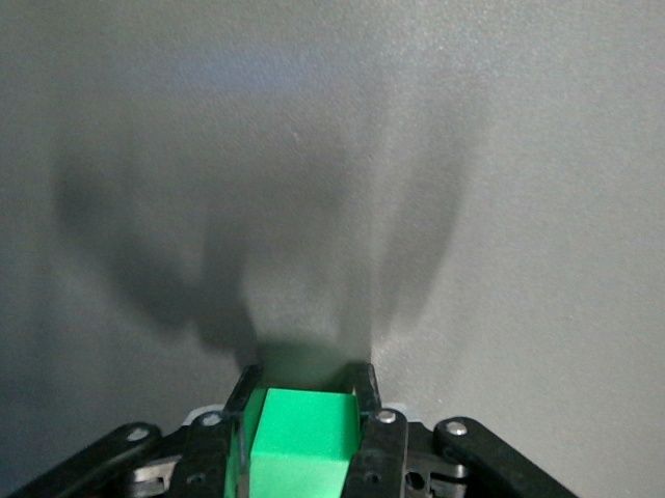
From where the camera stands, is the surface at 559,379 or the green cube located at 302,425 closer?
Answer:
The green cube located at 302,425
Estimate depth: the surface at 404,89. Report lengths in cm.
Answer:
13.2 cm
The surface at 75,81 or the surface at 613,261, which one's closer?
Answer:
The surface at 75,81
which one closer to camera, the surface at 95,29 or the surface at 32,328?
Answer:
The surface at 95,29
